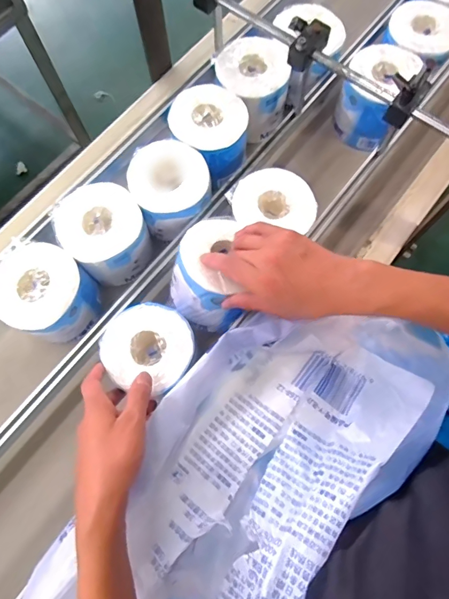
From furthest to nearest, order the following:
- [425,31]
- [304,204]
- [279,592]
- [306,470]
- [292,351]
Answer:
[425,31] → [304,204] → [292,351] → [306,470] → [279,592]

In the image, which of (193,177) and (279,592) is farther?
(193,177)

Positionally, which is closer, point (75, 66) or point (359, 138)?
point (359, 138)

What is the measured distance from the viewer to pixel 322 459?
0.405m

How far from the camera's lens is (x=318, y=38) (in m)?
0.487

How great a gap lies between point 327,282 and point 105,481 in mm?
269

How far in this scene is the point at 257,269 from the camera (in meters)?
0.413

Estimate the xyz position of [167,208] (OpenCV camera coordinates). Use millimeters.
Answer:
(-78, -122, 541)

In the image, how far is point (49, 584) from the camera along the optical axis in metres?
0.363

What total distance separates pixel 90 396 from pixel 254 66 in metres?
0.531

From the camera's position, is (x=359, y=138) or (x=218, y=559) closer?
(x=218, y=559)

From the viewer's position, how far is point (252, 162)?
60.0 centimetres

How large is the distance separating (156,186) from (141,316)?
17.8 cm

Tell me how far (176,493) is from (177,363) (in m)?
0.142

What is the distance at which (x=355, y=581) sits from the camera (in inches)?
11.91

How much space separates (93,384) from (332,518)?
26.9 cm

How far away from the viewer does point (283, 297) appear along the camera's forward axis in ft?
1.306

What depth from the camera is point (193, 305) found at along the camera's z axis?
49.5 cm

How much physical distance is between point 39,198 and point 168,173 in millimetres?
287

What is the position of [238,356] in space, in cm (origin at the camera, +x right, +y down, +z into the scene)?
(1.6, 6.6, 46.2)

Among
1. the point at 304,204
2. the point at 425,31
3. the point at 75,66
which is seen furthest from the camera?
the point at 75,66

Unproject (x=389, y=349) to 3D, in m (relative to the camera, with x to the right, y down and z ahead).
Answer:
(0.184, 0.056, 0.448)

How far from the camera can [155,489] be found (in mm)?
406
